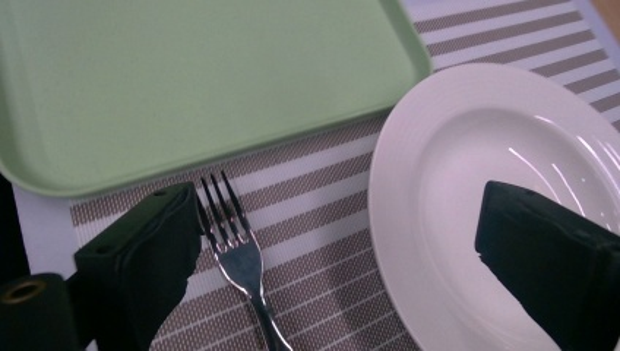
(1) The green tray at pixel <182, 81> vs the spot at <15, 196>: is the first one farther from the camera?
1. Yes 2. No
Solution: 1. Yes
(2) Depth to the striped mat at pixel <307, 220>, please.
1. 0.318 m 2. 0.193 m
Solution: 2. 0.193 m
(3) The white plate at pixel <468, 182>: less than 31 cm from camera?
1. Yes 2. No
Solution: 1. Yes
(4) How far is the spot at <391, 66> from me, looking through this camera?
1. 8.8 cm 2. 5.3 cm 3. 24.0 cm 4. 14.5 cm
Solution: 3. 24.0 cm
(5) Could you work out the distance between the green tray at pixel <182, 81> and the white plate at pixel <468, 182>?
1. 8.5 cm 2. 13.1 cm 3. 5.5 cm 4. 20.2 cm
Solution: 4. 20.2 cm
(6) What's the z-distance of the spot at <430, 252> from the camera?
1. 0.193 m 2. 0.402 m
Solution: 1. 0.193 m
